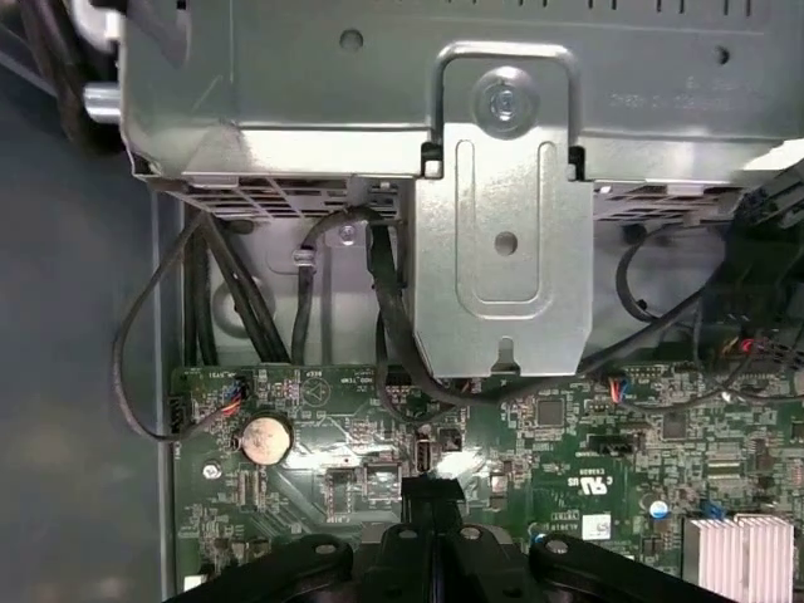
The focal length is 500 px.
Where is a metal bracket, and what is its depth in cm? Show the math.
Location: (500, 231)
Opposite edges: (501, 44), (501, 362)
Apparent size = 362 − 44 = 318 px
Real size ≈ 8.6 cm
Distance = focal length × real size ÷ apparent size = 500 × 8.6 ÷ 318 = 13.5 cm
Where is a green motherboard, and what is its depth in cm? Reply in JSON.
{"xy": [557, 461], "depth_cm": 22.5}
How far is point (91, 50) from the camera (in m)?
0.110
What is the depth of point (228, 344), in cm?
22.9
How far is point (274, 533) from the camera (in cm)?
21.7
